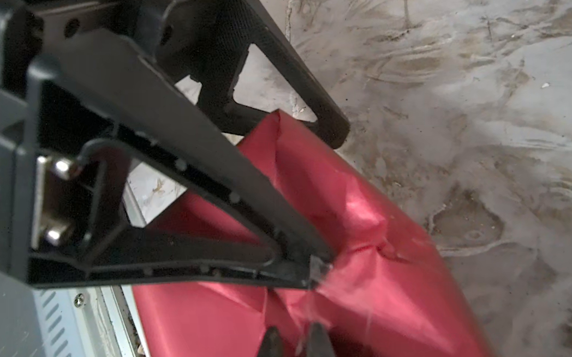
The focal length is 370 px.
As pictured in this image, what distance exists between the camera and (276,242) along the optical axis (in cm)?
9.9

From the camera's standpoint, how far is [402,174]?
0.751ft

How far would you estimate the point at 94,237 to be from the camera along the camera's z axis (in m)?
0.101

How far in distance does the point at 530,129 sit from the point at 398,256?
156 millimetres

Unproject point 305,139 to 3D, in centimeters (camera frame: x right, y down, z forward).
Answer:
(0.7, -1.2, 11.7)

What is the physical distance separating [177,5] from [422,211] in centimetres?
17.1

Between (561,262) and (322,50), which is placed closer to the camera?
(561,262)

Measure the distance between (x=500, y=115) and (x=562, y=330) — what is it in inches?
4.20

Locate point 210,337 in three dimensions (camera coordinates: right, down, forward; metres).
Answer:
(-0.020, 0.040, 0.107)

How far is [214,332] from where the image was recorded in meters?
0.108

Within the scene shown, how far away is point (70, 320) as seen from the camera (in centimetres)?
32.3

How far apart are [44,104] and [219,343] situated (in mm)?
71

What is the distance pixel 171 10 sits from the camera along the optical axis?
112mm

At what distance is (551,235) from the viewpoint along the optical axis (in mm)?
188

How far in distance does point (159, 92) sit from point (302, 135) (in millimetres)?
49

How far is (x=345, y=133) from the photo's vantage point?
6.77 inches

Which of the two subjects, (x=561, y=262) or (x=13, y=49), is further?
(x=561, y=262)

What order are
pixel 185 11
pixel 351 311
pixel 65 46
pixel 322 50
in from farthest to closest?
pixel 322 50
pixel 185 11
pixel 351 311
pixel 65 46

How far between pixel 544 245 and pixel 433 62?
0.392ft

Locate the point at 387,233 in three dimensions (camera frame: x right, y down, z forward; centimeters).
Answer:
(2.8, 1.3, 10.2)

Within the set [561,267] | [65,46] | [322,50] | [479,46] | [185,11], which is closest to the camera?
[65,46]

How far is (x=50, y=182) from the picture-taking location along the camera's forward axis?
0.278ft

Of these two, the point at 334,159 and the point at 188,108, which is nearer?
the point at 188,108
